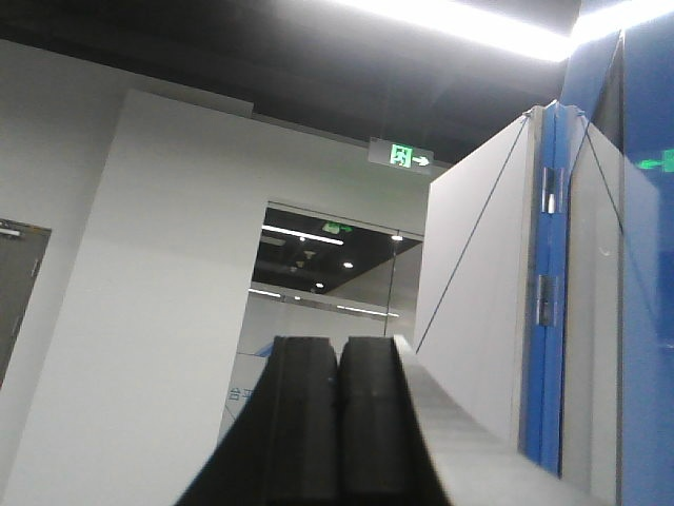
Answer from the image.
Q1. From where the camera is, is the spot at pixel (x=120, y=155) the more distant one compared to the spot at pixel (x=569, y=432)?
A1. Yes

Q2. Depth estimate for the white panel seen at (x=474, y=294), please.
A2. 1.44 m

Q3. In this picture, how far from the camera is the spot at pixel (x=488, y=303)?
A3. 1.36 m

